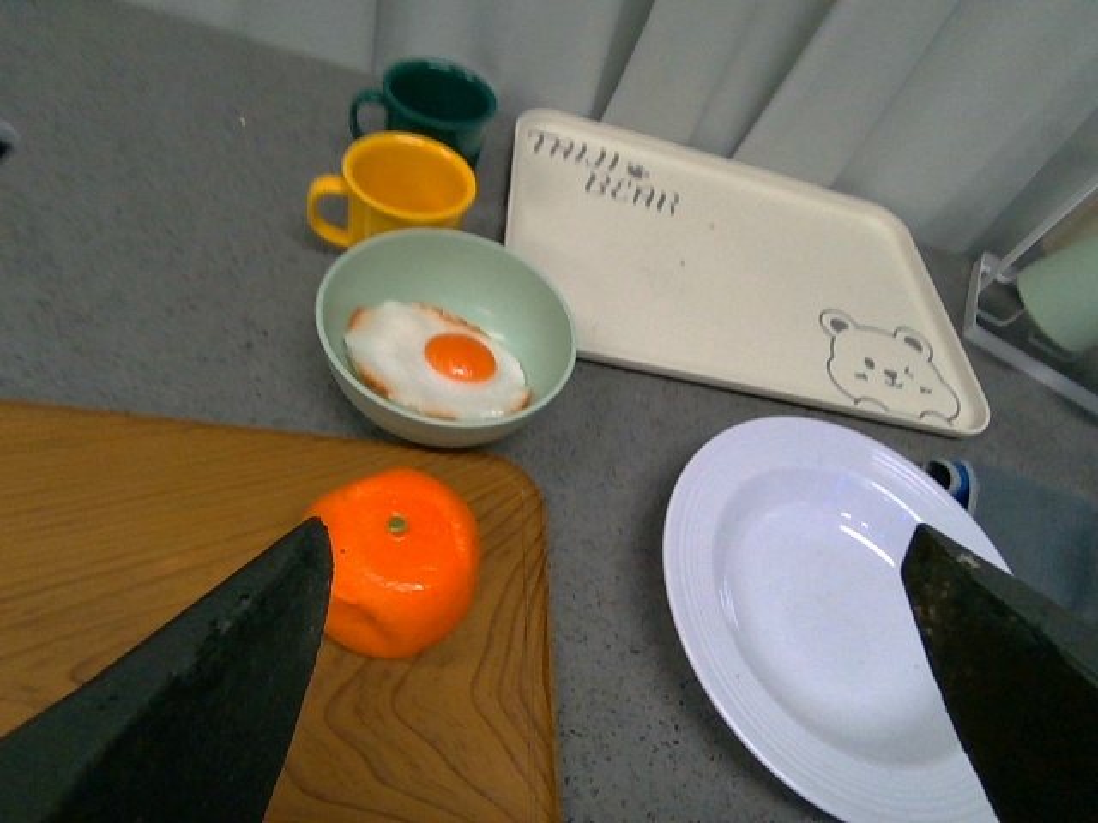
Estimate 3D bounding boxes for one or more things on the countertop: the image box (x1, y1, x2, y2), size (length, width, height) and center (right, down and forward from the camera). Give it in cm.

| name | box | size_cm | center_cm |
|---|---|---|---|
| green bowl | [316, 228, 576, 448] | [13.6, 12.8, 5.3] | [-5.5, -2.9, 37.1] |

